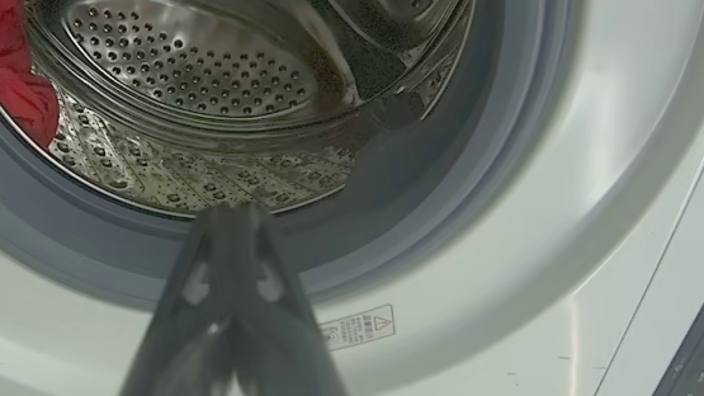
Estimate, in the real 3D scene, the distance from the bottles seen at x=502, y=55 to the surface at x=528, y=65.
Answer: I can't see the bottles here.
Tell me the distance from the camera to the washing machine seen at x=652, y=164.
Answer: 33.9cm
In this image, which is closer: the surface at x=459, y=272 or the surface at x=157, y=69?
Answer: The surface at x=459, y=272
